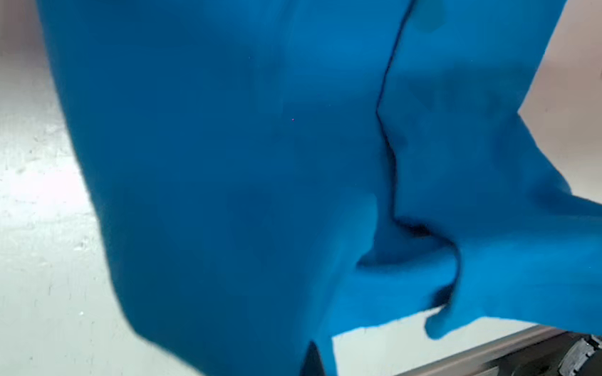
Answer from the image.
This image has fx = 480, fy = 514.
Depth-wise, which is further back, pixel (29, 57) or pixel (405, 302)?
pixel (405, 302)

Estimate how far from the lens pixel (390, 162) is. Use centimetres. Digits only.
21.7

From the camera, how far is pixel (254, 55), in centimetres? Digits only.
17.1

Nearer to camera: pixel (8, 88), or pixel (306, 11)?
pixel (8, 88)

